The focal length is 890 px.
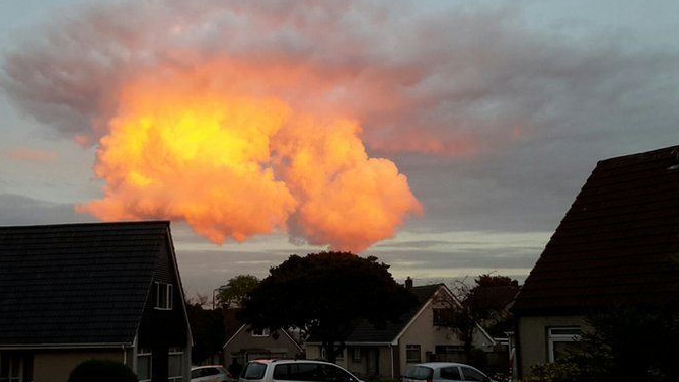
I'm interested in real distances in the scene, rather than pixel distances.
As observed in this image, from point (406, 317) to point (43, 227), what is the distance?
32.1 metres

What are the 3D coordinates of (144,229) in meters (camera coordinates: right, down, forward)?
(-8.53, 1.69, 38.56)

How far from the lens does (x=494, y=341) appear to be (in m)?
67.3

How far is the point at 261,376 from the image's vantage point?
86.6ft

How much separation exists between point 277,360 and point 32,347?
12.7 metres

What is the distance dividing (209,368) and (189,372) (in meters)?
2.88

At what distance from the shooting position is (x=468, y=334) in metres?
63.8

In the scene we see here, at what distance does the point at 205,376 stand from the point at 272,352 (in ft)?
109

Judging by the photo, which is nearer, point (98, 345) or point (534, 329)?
point (534, 329)

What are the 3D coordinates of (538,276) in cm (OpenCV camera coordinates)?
(507, 217, 2286)

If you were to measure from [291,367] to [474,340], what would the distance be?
1695 inches

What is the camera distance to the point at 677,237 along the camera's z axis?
20.6m

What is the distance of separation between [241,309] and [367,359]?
17.5 m

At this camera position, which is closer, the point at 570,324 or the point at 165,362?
the point at 570,324

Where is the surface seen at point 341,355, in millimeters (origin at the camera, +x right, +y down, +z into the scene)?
(95, 11045, 59801)

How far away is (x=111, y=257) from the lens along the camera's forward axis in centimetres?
3770

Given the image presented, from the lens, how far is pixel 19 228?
40596 millimetres

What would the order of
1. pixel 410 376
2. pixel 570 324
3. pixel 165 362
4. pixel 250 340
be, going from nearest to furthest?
pixel 570 324
pixel 410 376
pixel 165 362
pixel 250 340

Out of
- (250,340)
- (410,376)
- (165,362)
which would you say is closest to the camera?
(410,376)

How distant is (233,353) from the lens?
3059 inches

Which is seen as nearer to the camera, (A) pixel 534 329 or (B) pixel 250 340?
(A) pixel 534 329

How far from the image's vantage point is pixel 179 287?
134ft

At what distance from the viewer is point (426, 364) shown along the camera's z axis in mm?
29984
